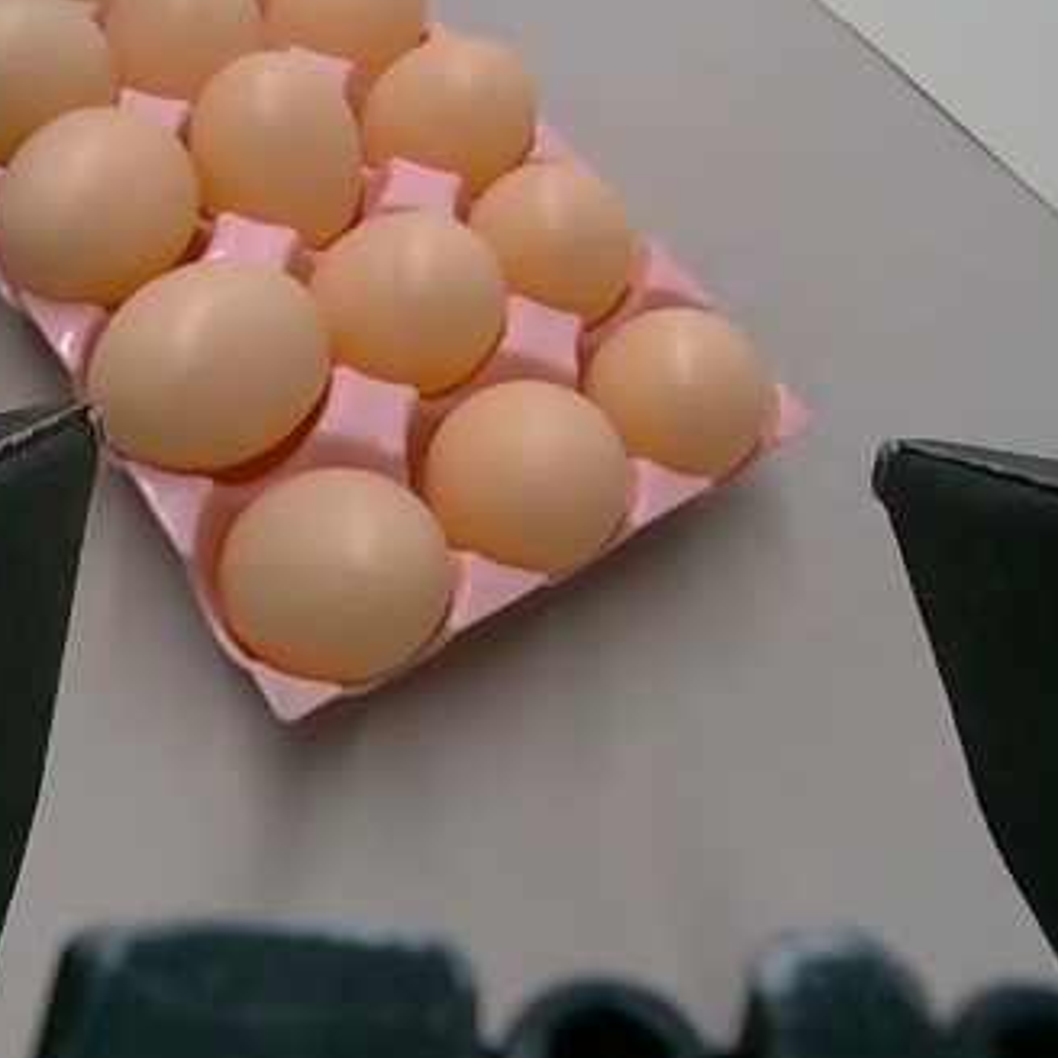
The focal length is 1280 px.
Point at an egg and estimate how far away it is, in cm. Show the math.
Location: (337, 569)
Opposite edges: (236, 526), (438, 627)
Span in pixels = sqrt((438 - 236)**2 + (627 - 526)**2) = 226 px
Real span ~ 4.1 cm
Depth = focal length * real span / span in pixels = 1280 * 4.1 / 226 = 23.2 cm
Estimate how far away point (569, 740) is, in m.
0.244
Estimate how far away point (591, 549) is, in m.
0.250
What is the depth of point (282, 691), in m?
0.221
